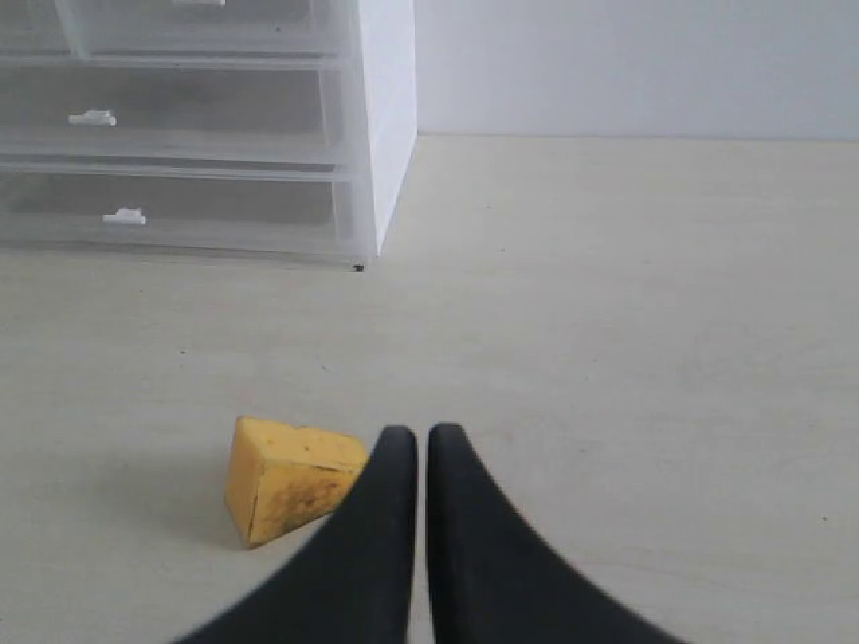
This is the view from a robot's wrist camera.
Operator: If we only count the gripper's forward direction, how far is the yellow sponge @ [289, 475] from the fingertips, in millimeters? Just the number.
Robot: 139
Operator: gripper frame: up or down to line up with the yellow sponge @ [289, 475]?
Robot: down
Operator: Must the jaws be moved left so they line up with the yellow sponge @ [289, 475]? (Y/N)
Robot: Y
